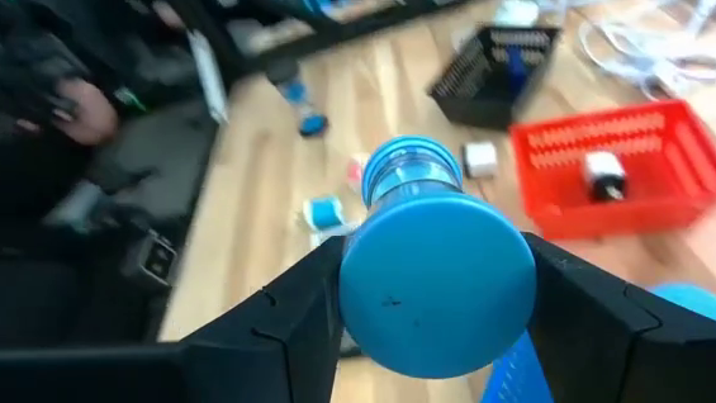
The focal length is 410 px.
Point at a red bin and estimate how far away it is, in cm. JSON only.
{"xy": [619, 164], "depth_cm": 36.8}
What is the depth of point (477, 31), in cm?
54.3
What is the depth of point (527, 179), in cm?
38.1
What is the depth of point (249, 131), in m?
0.647
